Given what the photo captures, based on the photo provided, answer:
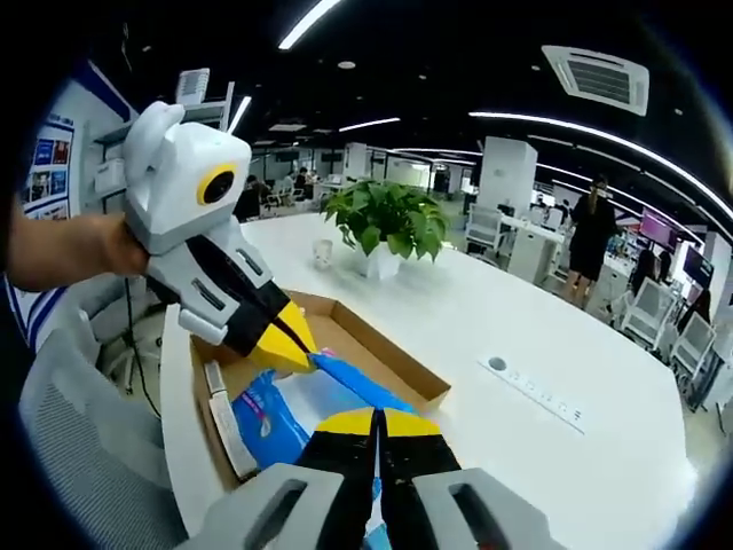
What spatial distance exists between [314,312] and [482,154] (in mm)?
5997

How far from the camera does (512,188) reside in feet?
14.116

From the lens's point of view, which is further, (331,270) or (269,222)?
(269,222)

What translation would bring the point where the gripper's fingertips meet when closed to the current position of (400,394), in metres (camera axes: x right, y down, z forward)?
(0.023, 0.094, 0.214)

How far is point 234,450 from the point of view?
0.188 m

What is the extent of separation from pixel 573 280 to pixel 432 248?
2.335 meters

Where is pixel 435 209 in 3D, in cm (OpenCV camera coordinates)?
(16.7, -24.6, 65.0)

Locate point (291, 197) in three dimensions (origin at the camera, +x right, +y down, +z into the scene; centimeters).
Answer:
(-193.7, -219.6, 490.2)

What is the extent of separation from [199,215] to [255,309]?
6.9cm

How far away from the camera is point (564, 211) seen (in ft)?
13.532

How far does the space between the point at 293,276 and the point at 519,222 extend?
3.184m

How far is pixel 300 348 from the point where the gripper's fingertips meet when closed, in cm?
7.5

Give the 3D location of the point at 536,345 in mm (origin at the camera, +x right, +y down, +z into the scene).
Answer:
(399, 126, 505)

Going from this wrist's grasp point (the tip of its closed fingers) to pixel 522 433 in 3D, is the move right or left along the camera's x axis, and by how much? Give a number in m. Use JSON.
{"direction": "right", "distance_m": 0.223}

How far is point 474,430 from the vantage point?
0.308 metres

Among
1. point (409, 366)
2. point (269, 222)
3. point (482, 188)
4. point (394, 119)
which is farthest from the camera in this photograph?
point (482, 188)

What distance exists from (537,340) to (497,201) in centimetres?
514.5

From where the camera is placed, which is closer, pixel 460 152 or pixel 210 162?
pixel 210 162

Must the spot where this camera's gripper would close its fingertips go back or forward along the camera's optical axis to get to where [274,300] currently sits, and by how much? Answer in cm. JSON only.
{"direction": "forward", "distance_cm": 2.9}

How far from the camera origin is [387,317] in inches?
22.40

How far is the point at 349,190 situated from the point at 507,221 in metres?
2.915

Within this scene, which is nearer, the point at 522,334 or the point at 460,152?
the point at 522,334

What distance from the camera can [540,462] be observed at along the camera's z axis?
0.239 metres

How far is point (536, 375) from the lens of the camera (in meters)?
0.412

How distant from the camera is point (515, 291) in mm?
780

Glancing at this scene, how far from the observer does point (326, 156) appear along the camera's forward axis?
19.126ft

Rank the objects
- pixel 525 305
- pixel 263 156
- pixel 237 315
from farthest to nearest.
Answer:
pixel 263 156 → pixel 525 305 → pixel 237 315
